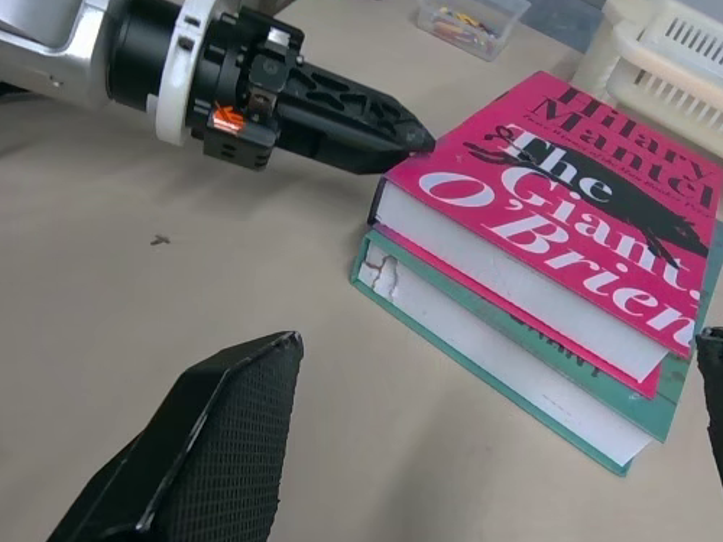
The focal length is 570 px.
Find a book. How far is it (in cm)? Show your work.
Location: (571, 214)
Edge pixels: (442, 139), (699, 290)
Span in the image = √((699 - 442)² + (290 - 139)²) = 298 px
Real span ≈ 15.2 cm
Depth = focal length · real span / span in the image = 570 · 15.2 / 298 = 29.1 cm
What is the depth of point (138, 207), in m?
0.28
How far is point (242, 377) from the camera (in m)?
0.08
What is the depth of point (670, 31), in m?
0.62
